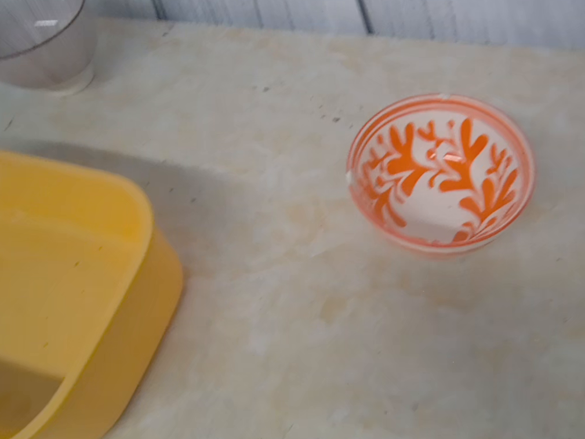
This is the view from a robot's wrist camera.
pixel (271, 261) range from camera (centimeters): 29.2
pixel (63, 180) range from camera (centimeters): 29.4
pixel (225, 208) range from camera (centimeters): 32.6
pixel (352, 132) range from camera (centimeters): 34.2
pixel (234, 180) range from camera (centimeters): 34.0
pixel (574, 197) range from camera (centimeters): 26.1
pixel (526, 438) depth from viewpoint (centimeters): 18.9
